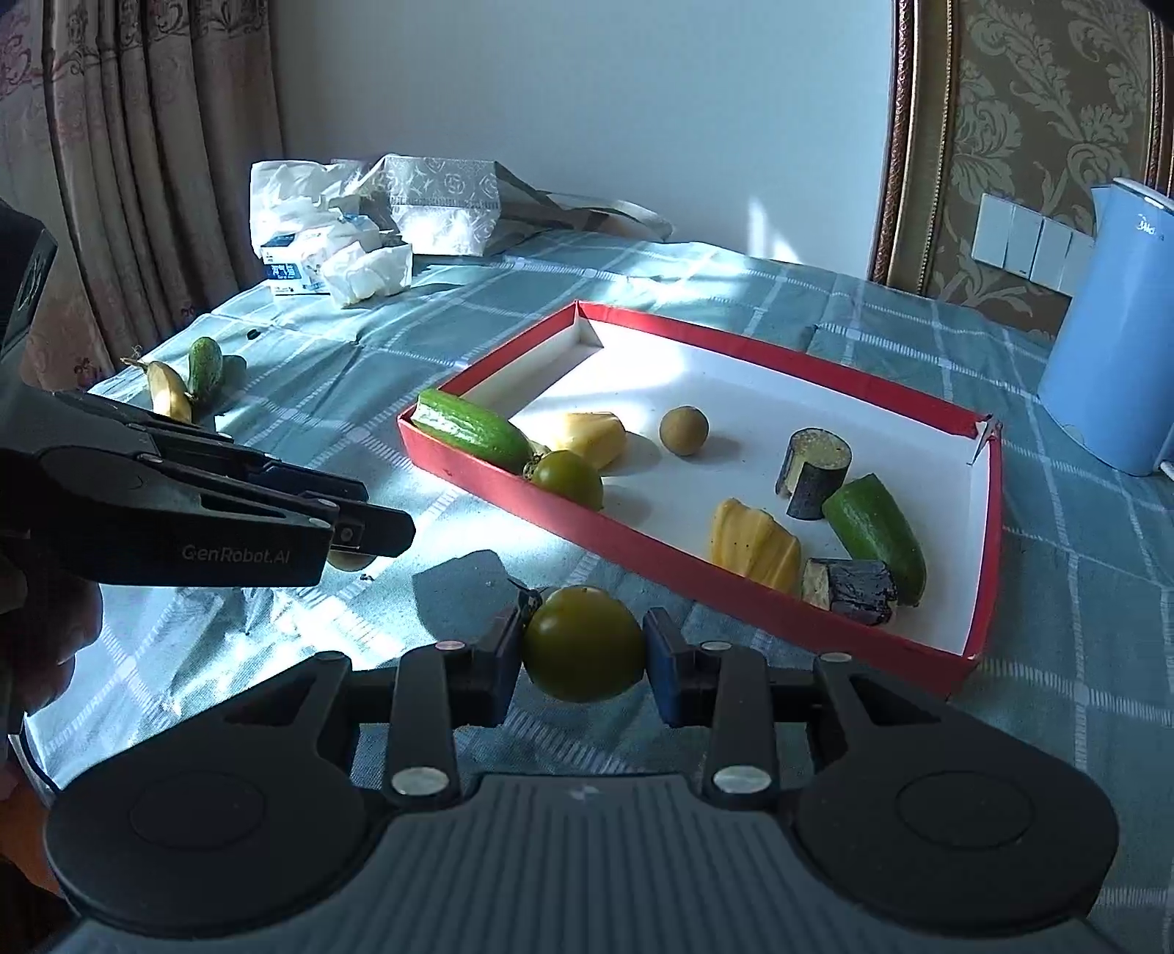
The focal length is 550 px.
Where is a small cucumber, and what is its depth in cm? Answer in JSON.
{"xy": [450, 419], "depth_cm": 29.5}
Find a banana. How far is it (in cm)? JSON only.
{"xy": [169, 395], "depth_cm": 35.4}
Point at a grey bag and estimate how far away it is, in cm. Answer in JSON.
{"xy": [450, 207], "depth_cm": 58.3}
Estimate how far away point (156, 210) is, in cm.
72.9
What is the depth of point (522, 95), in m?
0.733
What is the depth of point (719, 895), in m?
0.040
